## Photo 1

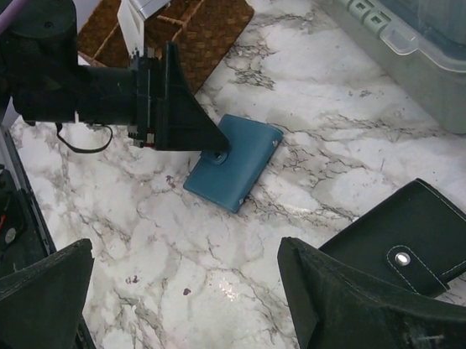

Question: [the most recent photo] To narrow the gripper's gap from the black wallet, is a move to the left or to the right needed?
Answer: Right

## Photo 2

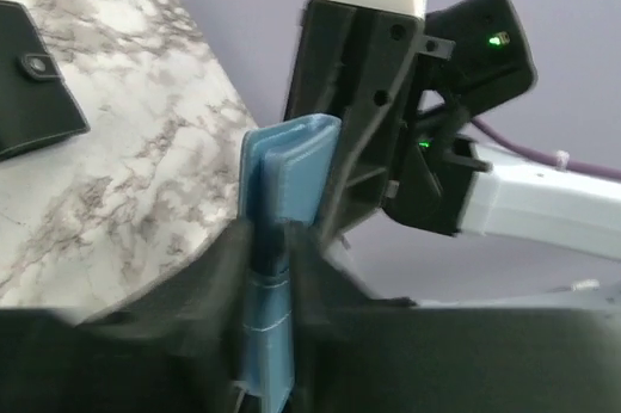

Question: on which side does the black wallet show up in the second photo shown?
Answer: Left

